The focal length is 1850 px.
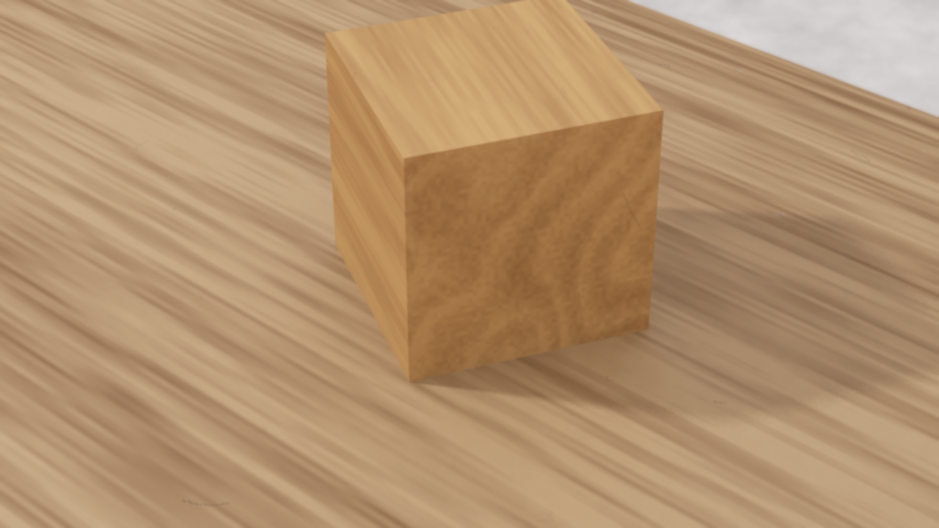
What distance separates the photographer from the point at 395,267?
0.413 metres

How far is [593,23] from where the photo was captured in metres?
0.567

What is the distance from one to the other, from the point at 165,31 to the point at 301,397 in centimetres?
18.5

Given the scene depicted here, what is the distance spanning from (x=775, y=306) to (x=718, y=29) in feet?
5.306

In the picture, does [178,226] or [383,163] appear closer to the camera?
[383,163]

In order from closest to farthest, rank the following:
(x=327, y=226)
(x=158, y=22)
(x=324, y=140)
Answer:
(x=327, y=226) → (x=324, y=140) → (x=158, y=22)

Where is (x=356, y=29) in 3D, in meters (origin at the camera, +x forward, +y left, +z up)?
(0.435, 0.027, 0.055)

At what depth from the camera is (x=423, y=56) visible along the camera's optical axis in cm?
42.4

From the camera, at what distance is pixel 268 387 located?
1.379 feet

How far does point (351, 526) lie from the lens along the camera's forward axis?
15.06 inches

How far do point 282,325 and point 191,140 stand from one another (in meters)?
0.091

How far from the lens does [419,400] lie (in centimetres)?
41.7

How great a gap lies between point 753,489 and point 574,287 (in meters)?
0.064

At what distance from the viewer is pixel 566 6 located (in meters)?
0.445

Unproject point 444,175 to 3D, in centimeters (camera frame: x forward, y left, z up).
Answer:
(39.4, 0.5, 1.9)

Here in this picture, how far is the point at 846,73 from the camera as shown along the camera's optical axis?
1947 mm

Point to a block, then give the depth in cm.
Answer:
(492, 183), 39.9 cm

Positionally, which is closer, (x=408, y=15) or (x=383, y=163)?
(x=383, y=163)
